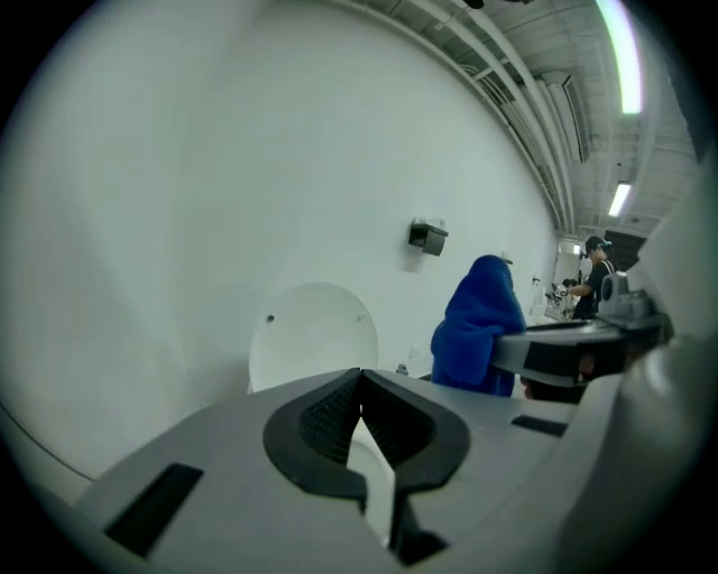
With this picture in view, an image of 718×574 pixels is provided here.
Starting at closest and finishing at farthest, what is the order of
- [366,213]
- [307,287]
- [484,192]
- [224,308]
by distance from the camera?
[307,287] < [224,308] < [366,213] < [484,192]

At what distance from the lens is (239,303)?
580 millimetres

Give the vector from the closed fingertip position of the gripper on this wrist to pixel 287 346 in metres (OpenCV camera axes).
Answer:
(-0.195, 0.106, 0.299)

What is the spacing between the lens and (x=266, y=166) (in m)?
0.503

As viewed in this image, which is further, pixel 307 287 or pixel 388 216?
pixel 388 216

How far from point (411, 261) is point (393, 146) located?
0.592 metres

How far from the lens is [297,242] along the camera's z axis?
0.624 meters

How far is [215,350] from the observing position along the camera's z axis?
0.570 meters

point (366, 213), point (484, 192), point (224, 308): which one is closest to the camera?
point (224, 308)

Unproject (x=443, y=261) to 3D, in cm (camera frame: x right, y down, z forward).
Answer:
(51.6, -15.0, 97.4)

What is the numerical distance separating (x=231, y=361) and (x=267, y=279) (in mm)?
415

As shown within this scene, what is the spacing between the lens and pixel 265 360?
37.6 centimetres

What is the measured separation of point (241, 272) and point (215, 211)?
24.7 cm

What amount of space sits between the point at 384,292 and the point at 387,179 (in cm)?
54.2

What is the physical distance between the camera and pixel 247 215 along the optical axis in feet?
1.716

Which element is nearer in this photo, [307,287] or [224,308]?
[307,287]

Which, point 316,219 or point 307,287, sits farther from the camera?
point 316,219

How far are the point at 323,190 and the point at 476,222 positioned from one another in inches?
42.45

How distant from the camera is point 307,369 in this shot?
0.436 meters

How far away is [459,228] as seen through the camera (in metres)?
0.976

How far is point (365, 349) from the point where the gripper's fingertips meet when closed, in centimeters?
41.4

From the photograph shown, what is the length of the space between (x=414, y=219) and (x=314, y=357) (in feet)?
2.537

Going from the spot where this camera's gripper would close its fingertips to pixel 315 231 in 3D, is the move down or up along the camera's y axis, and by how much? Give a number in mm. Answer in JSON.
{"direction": "up", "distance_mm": 270}

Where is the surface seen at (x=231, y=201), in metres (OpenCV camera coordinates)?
(-0.458, -0.305, 0.485)

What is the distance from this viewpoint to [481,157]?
0.950 meters

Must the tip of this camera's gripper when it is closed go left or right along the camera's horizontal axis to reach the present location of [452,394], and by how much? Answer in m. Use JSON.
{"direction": "right", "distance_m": 0.038}

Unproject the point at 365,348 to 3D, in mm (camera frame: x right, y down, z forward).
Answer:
(17, 190, 499)
